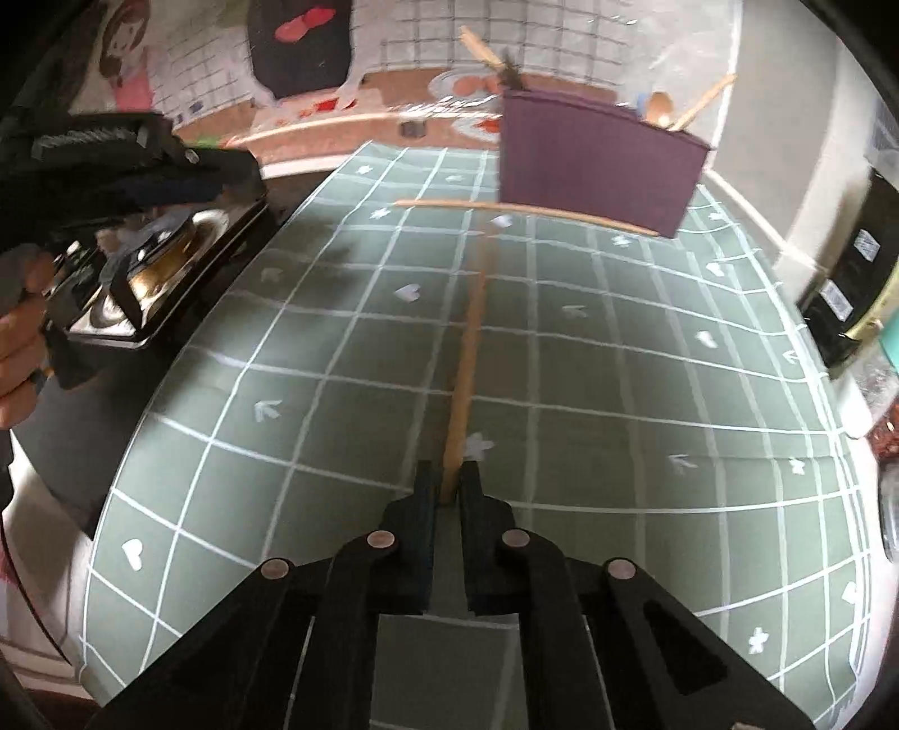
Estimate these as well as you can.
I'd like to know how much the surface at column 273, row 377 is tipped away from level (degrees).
Around 0 degrees.

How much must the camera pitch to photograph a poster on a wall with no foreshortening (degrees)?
Around 52 degrees.

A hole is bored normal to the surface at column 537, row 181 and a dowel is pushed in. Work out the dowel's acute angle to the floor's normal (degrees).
Around 88 degrees.

